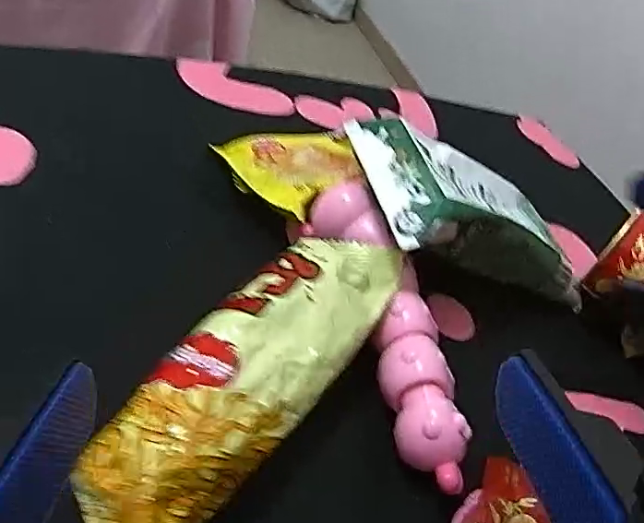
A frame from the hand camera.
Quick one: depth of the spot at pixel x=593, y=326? 12.3 in
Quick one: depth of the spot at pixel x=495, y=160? 16.8 in
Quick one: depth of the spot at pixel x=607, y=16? 34.6 in
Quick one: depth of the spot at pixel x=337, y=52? 63.2 in
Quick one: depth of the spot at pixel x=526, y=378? 4.1 in
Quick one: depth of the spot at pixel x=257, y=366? 6.7 in
